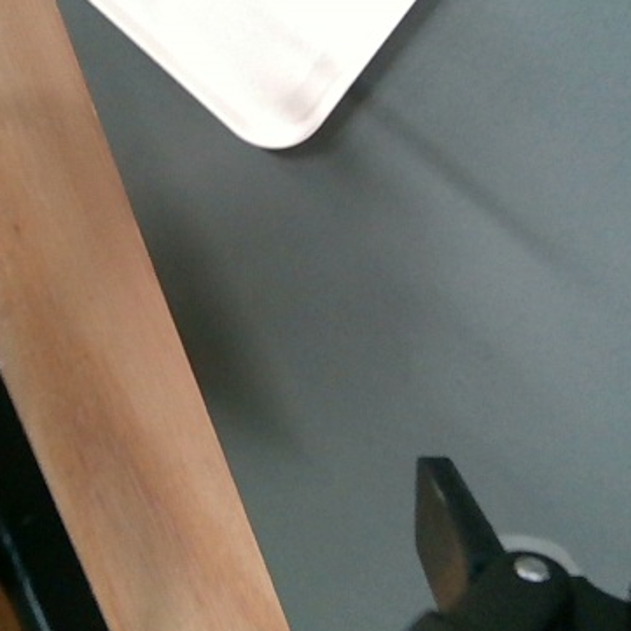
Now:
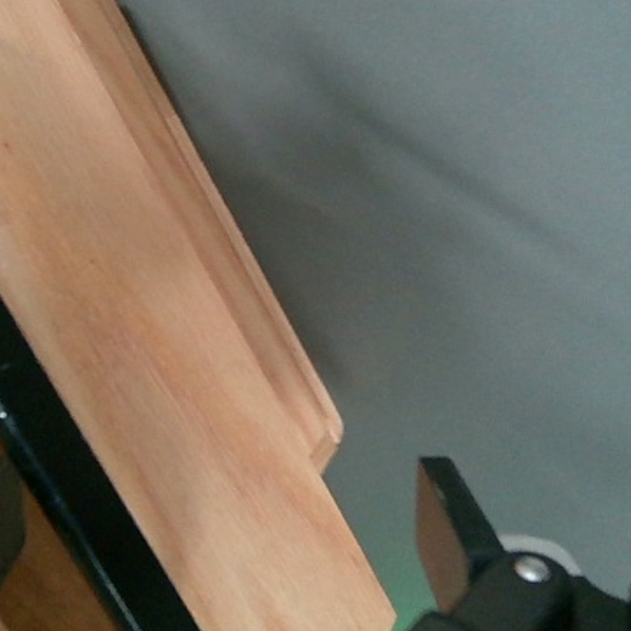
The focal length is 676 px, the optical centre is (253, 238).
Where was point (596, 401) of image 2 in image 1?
[321, 511]
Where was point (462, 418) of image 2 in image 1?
hidden
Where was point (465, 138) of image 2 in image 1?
[236, 282]
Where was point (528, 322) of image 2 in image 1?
[274, 439]
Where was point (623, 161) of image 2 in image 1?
[349, 328]
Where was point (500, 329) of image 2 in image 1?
[253, 440]
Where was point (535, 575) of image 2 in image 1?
on the gripper
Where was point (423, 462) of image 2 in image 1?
on the gripper
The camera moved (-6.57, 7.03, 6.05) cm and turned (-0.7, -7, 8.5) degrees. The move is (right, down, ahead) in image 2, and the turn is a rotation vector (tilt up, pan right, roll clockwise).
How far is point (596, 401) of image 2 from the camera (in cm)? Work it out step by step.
Same point in image 1: (321, 511)
Lens distortion: small
With the camera's turn undone = (321, 511) rotated by (0.7, 7, -8.5) degrees = (445, 488)
Shift in x = 445 - 596 = -151 px
Pixels from centre = 445 - 253 = 192 px
Depth = (focal length × move right - pixels from centre × move ahead) / shift = (676 × (-6.57) - 192 × 6.05) / (-151) = (-4441.32 - 1161.6) / (-151) = -5602.92 / (-151) = 37.1 cm
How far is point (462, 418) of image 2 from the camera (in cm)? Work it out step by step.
Same point in image 1: hidden, so can't triangulate
Depth ≈ 41.0 cm
